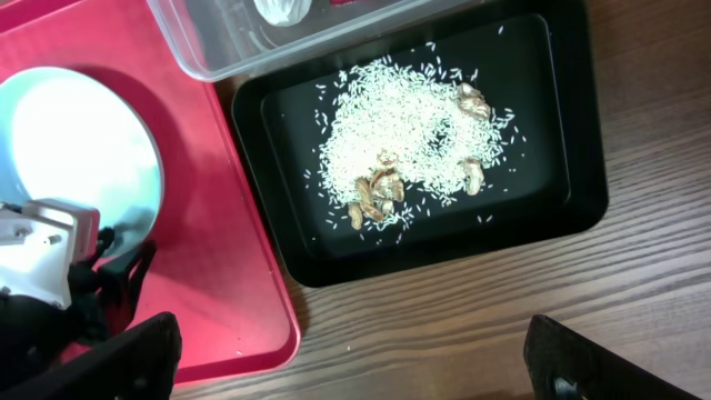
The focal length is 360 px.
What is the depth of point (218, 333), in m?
0.393
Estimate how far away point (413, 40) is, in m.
0.293
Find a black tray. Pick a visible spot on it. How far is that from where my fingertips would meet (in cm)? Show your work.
Where the fingertips would meet: pixel (351, 331), depth ≈ 9.5 cm
Black tray: pixel (531, 60), depth ≈ 29.0 cm
Forward = object depth − fingertip depth = 29.0 − 9.5 = 19.5 cm
Right of the fingertips ≈ 14.6 cm
Down from the fingertips ≈ -14.7 cm
Straight-line distance = √(forward² + right² + down²) = √(19.5² + 14.6² + (-14.7)²) = 28.5 cm
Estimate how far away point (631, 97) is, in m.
0.290
